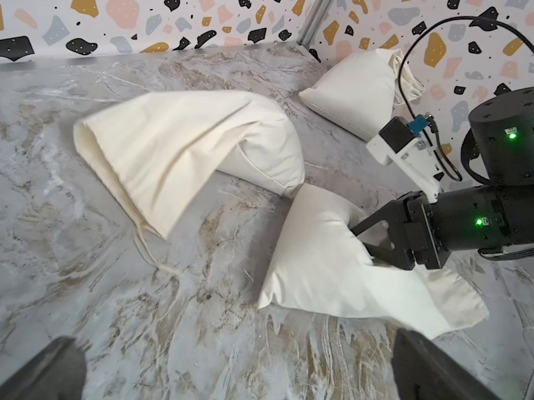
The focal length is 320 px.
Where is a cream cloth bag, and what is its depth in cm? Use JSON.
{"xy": [350, 97], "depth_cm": 61.0}
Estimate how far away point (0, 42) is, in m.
0.450
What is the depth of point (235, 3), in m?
0.649
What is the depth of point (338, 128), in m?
0.648
